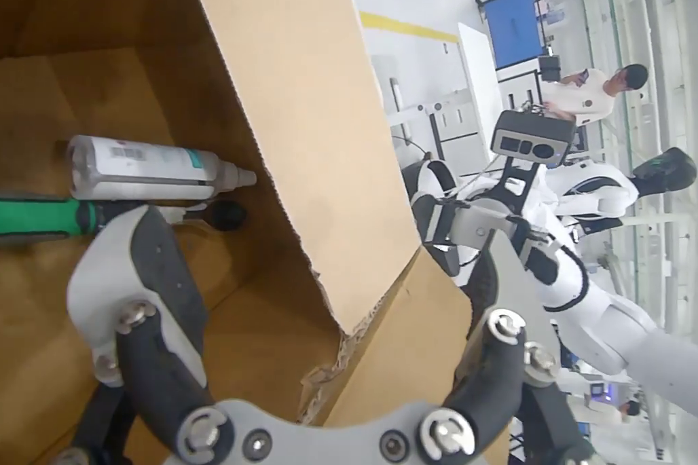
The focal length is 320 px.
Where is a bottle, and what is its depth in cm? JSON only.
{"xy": [108, 168], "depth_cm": 18.9}
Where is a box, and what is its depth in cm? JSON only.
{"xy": [225, 7], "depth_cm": 14.5}
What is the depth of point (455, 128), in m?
3.06
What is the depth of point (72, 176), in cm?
20.0
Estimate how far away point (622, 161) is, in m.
5.95
